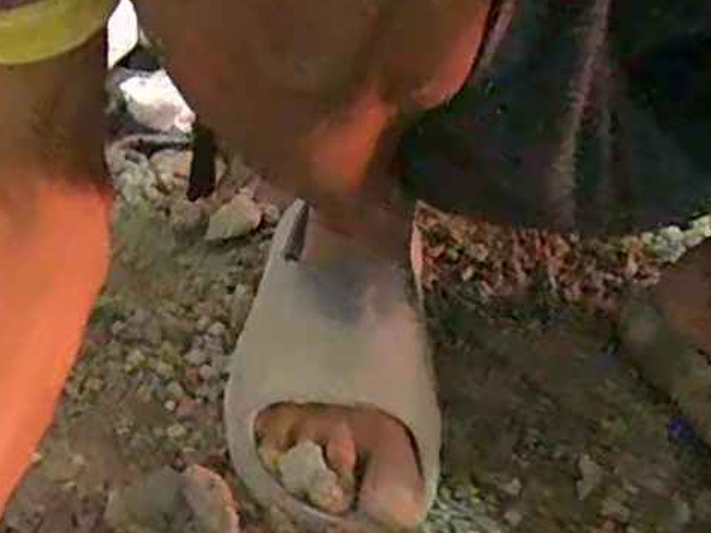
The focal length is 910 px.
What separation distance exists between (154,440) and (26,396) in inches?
7.58

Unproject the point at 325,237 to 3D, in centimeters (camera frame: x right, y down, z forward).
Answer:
(-2.0, -1.8, 59.5)

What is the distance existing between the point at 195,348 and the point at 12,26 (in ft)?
1.074

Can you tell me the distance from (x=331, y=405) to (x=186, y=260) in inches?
11.29

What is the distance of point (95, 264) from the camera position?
384mm

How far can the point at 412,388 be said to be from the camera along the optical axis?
539 mm

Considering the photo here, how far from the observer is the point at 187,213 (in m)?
0.788

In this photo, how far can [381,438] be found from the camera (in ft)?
1.709

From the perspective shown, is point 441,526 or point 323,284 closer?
point 441,526

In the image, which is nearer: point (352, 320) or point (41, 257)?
point (41, 257)

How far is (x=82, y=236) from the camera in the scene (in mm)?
379

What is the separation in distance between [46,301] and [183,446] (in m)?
0.198

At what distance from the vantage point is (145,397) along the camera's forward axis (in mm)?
560

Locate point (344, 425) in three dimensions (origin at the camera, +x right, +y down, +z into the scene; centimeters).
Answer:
(-0.6, 9.0, 51.5)

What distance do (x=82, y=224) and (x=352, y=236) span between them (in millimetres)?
227

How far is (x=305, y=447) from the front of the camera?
49.7 centimetres

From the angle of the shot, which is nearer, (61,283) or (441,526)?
(61,283)

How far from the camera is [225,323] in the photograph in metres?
0.617

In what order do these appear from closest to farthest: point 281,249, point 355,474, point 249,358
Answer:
1. point 355,474
2. point 249,358
3. point 281,249

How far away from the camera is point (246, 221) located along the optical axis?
777mm

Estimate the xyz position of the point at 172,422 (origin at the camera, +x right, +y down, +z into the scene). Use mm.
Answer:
(-112, 95, 549)

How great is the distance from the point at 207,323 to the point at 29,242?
26.5cm

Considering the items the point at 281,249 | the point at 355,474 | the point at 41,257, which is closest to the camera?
the point at 41,257
